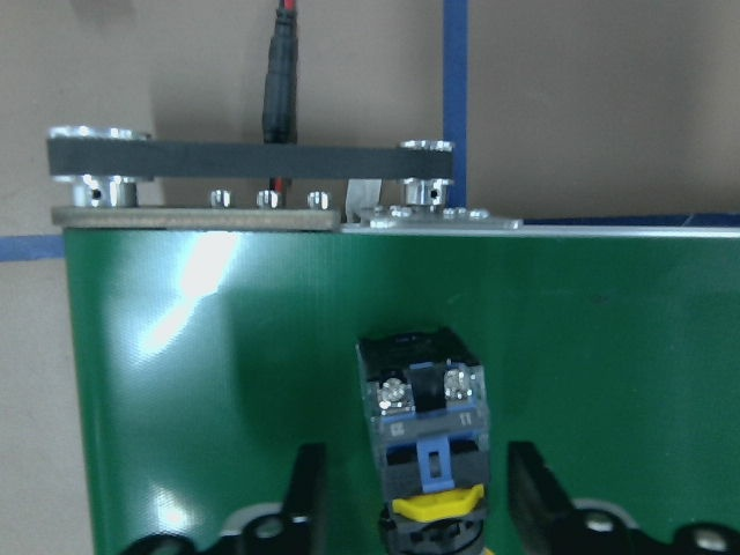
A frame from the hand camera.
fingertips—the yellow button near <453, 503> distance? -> 0.02m.
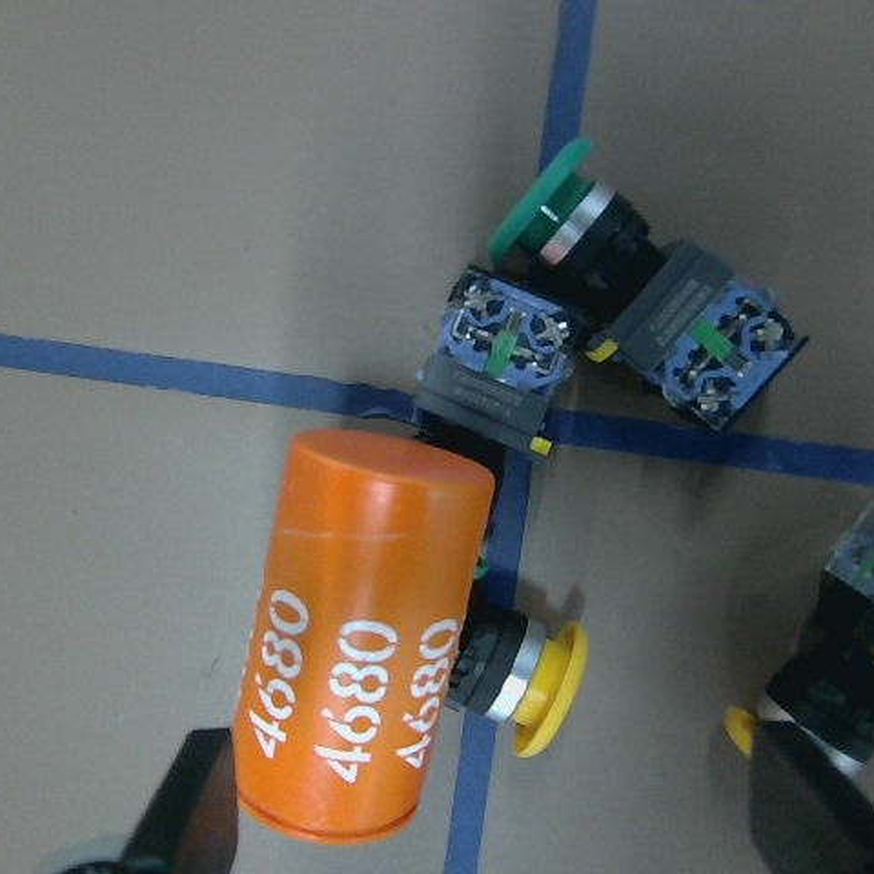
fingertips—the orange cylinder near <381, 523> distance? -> 0.05m.
